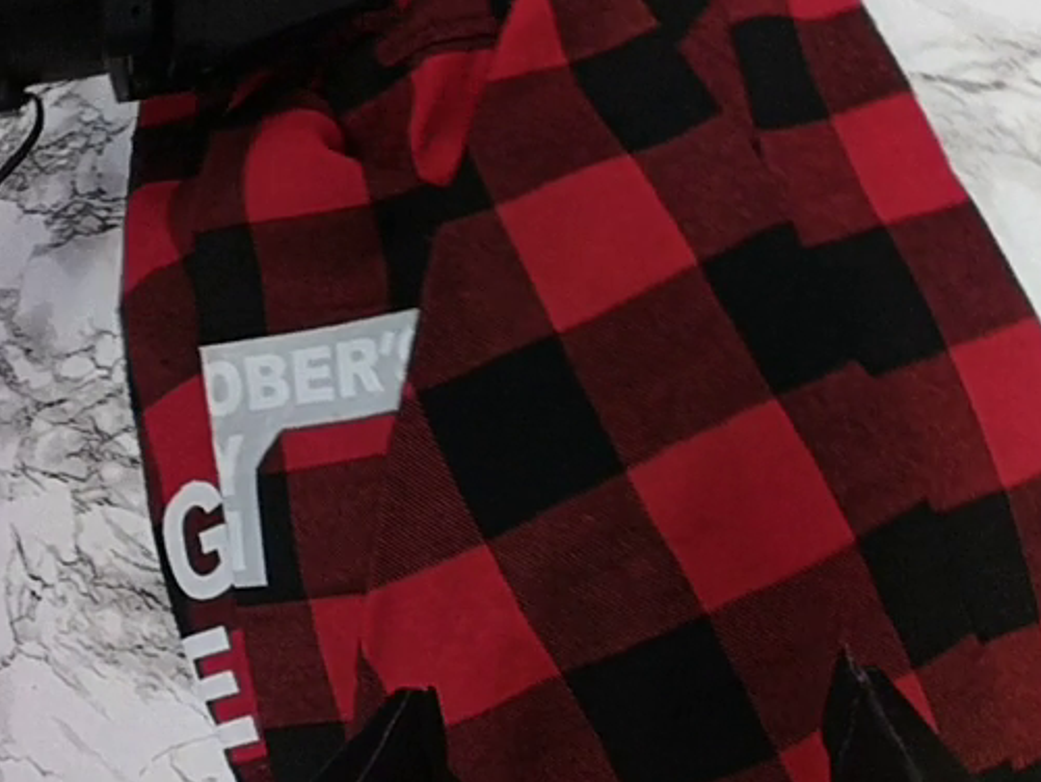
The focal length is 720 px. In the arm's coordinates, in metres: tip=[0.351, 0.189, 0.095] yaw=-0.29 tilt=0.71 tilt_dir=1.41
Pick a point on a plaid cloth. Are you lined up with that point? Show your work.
Plaid cloth: at (736, 419)
Going straight down, the gripper lands at: (647, 654)
Offset right in the image ≈ 0.022 m
Offset up in the image ≈ 0.055 m
Image right, in the arm's axes = (cos(yaw), sin(yaw)) = (cos(-0.29), sin(-0.29)) = (0.958, -0.286)
Image up, in the arm's axes = (-sin(yaw), cos(yaw)) = (0.286, 0.958)
Move = offset right · image right + offset up · image up = 0.022 · (0.958, -0.286) + 0.055 · (0.286, 0.958) = (0.037, 0.046) m
Goal = tip + move = (0.351, 0.189) + (0.037, 0.046) = (0.388, 0.235) m
Distance to move = √(0.037² + 0.046²) = 0.059 m
Lined up (within 0.02 m)? 0.059 ≥ 0.02, so no
